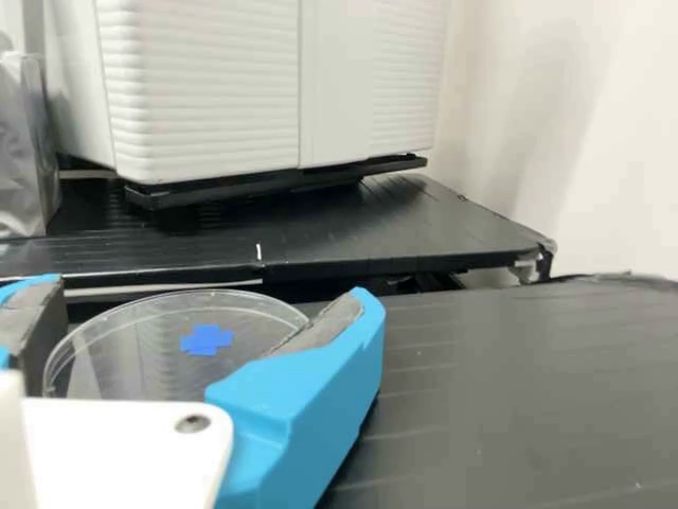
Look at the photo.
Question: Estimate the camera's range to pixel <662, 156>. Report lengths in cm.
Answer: Roughly 30.1 cm.

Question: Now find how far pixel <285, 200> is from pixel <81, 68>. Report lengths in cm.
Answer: Roughly 17.9 cm.

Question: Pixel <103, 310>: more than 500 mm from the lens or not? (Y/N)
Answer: N.

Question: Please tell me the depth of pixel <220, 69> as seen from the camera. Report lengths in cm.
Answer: Roughly 30.9 cm.

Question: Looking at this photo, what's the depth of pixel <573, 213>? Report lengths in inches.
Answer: Roughly 14.8 in.

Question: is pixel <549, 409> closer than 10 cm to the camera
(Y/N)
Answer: N.

